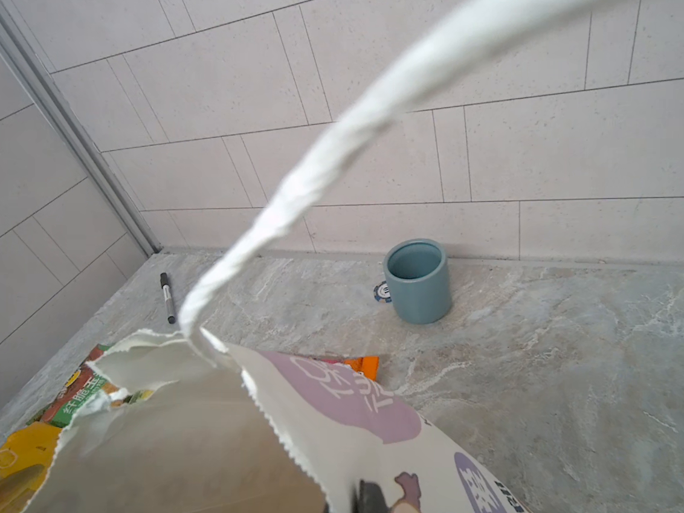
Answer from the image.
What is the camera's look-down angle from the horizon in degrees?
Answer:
35 deg
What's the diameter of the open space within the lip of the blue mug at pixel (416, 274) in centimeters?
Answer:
6.5 cm
